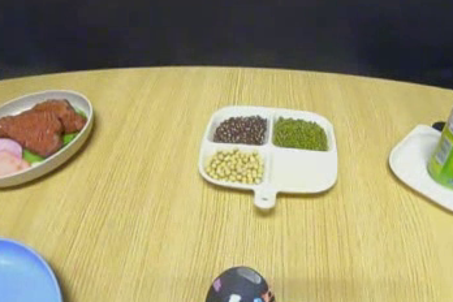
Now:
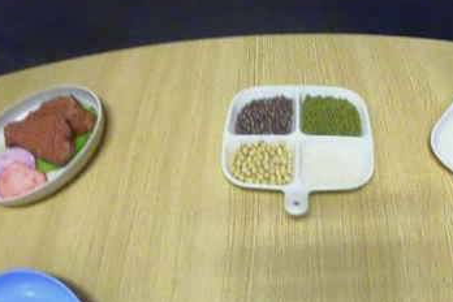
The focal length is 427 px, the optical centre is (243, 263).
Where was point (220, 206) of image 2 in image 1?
[193, 200]
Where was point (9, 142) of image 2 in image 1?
[0, 133]
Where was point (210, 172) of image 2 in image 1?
[186, 172]
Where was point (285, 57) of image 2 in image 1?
[264, 87]
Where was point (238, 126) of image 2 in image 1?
[216, 137]
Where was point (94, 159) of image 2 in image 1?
[78, 155]
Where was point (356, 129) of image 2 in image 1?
[322, 145]
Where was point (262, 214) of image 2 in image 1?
[231, 210]
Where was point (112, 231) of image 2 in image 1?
[88, 216]
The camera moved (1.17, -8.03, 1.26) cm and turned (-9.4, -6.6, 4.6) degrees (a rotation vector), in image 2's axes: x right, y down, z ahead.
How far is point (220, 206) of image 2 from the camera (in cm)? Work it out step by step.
In image 1: (193, 200)
Lens distortion: too large to triangulate
Depth by eye ≈ 42.4 cm
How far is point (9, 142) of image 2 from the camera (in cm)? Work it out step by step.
In image 1: (0, 133)
Lens distortion: too large to triangulate
Depth by eye ≈ 48.5 cm
